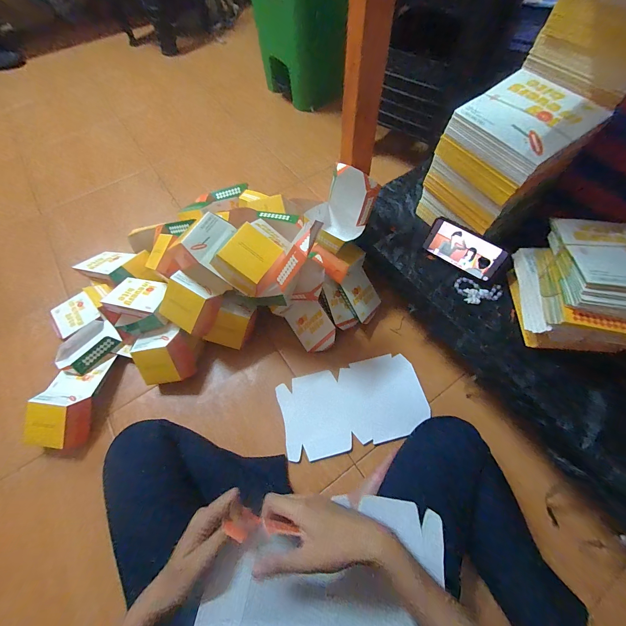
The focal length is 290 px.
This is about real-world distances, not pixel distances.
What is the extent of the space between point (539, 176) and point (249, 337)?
65.0 centimetres

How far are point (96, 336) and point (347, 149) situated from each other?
72.7 cm

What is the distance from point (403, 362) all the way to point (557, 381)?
27.7 centimetres

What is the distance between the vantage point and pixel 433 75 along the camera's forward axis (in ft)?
2.625

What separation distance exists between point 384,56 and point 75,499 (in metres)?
0.973

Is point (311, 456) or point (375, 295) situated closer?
point (311, 456)

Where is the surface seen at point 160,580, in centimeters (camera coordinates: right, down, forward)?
(-16.4, 28.7, 31.4)

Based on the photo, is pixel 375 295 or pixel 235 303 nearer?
pixel 235 303

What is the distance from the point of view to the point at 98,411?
0.647 meters

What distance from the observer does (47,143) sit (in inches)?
44.22

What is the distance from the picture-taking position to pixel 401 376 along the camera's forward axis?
0.667 metres

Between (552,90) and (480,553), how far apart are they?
79.8 centimetres

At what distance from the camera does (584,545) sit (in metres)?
0.506

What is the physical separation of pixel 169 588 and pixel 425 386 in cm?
56.9

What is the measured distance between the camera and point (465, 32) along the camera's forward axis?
724mm

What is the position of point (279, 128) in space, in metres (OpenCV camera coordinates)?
(-0.135, -0.754, 1.194)

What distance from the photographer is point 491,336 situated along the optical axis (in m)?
0.548

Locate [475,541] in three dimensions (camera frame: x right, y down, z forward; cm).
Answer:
(28.1, 39.5, 50.7)

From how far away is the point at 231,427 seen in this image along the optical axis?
0.639 metres

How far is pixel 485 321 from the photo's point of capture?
1.851 ft
